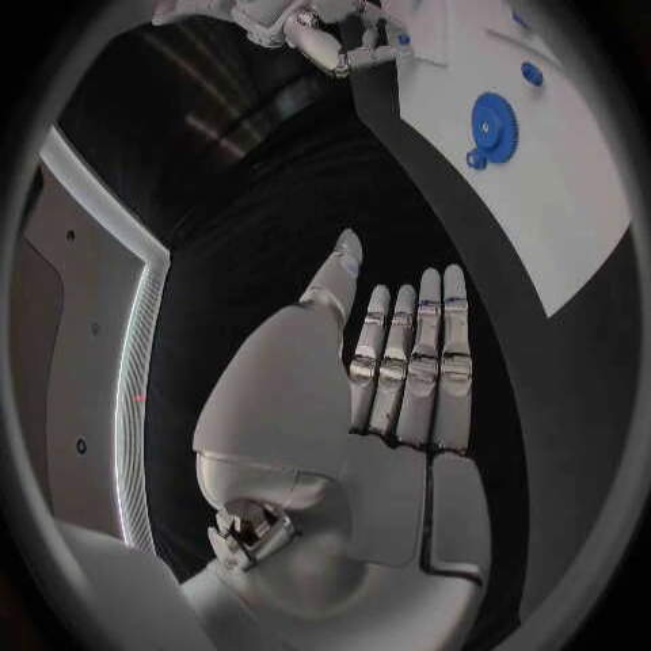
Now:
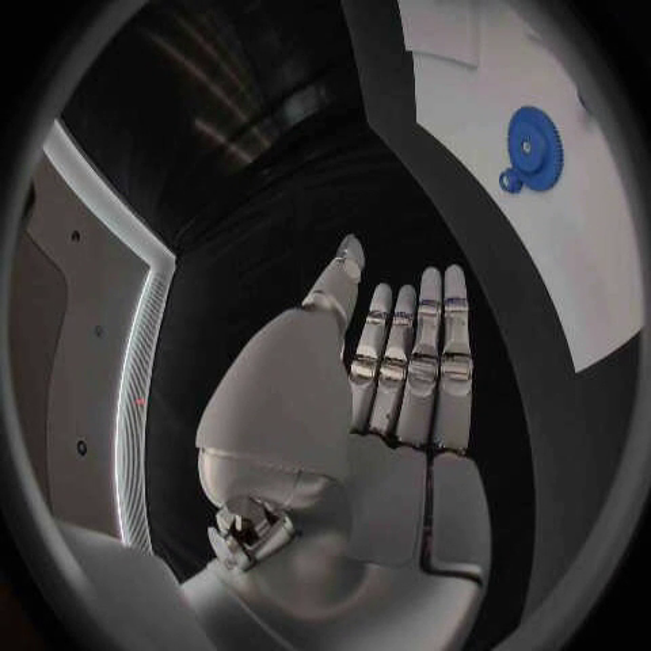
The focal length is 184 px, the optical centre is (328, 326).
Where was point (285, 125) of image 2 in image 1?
[277, 119]
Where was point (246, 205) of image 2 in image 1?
[239, 199]
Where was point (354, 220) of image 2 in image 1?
[347, 210]
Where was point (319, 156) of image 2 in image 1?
[310, 149]
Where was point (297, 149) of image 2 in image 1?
[289, 143]
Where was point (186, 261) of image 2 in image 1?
[180, 256]
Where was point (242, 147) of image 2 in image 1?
[234, 142]
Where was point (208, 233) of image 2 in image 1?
[201, 229]
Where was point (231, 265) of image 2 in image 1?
[226, 258]
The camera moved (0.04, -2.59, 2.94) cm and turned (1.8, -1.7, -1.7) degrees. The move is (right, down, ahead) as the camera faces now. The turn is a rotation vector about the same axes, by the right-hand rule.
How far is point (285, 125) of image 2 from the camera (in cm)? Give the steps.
Match in image 1: (277, 119)
Lens distortion: too large to triangulate
Estimated depth ≈ 92.7 cm
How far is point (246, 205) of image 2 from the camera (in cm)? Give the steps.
Match in image 1: (239, 199)
Lens distortion: too large to triangulate
Estimated depth ≈ 125.5 cm
